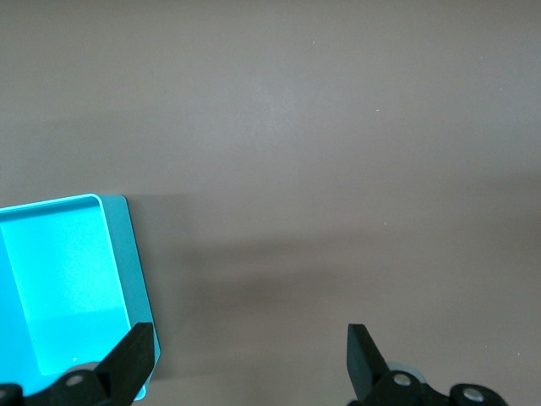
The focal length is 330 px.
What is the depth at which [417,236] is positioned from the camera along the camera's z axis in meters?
0.58

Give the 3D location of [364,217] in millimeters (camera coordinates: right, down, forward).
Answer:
(160, 19, 573)

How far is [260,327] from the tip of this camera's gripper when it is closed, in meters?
0.46

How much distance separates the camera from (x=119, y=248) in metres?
0.50

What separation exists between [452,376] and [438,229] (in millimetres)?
287

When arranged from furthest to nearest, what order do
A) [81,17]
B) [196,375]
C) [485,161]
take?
[196,375], [485,161], [81,17]

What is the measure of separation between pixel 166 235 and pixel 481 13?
0.65 meters

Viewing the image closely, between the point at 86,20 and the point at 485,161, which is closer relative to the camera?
the point at 86,20

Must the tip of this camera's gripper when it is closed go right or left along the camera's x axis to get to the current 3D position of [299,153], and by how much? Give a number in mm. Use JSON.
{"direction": "right", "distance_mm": 55}

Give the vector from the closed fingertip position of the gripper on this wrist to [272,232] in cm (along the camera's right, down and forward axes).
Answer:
(0.9, -1.8, 40.8)

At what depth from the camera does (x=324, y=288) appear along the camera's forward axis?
1.926ft

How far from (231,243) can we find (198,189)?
0.359 ft

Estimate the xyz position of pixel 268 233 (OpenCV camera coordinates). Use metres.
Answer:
(-0.008, 0.046, 0.573)

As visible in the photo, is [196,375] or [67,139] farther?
[196,375]

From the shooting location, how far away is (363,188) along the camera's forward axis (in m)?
0.57

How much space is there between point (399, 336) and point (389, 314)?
0.158 feet

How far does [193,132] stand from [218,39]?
0.16 metres

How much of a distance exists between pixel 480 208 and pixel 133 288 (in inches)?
23.88

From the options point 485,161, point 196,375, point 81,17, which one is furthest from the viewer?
point 196,375

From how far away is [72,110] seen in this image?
541 mm

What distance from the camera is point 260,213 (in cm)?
56.8

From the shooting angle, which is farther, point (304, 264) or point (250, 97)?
point (304, 264)

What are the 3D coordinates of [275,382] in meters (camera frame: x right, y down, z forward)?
(0.005, 0.328, 0.608)

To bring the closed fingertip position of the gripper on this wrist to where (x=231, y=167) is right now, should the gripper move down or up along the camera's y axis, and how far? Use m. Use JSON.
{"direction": "up", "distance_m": 0.128}

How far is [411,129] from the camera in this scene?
557 mm

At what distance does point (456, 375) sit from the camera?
0.61 meters

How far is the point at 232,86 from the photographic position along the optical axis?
542mm
